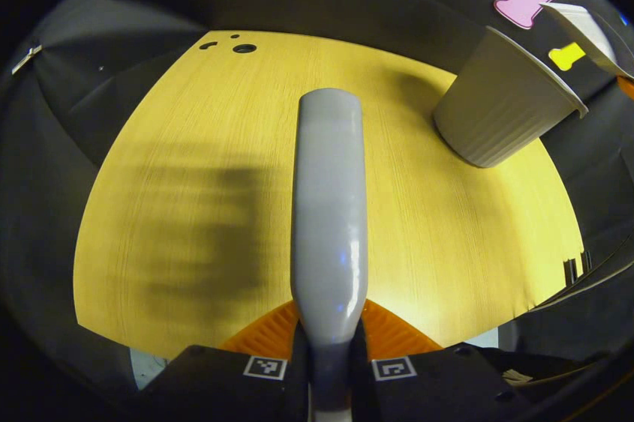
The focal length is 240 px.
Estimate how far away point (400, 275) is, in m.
0.201
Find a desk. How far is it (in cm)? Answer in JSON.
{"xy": [212, 141], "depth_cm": 22.2}
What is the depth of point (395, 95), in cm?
32.8
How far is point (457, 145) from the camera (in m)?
0.290
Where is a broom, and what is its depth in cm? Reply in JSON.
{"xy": [329, 202], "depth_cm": 10.2}
